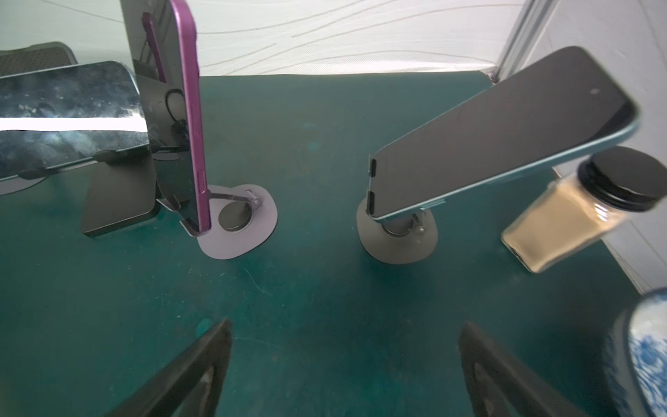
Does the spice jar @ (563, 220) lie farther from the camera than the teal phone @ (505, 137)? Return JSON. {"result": true}
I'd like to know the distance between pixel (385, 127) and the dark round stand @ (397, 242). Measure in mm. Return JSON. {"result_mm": 168}
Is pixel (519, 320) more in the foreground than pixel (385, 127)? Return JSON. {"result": true}
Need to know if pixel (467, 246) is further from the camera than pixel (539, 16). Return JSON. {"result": false}
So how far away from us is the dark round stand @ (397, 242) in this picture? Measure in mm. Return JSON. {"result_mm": 234}
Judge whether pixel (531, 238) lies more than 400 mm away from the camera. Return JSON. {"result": false}
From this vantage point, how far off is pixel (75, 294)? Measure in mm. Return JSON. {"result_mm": 208}
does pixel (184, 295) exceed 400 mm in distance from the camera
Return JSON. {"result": false}
